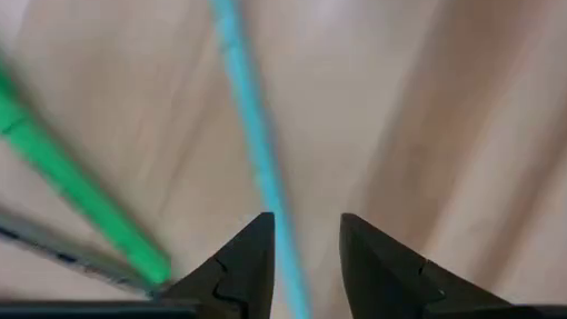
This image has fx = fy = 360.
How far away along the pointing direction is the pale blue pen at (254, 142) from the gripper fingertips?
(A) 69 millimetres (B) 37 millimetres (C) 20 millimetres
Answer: B
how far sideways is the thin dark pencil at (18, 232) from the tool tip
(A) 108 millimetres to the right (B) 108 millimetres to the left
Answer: B
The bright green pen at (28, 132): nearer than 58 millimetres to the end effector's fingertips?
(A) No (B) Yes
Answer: A
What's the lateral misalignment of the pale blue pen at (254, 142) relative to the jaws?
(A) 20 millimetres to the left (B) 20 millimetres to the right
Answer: A
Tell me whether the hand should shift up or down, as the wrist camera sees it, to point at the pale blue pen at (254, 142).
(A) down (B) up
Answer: B
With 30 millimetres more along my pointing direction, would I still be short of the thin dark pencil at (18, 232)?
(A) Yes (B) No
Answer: B
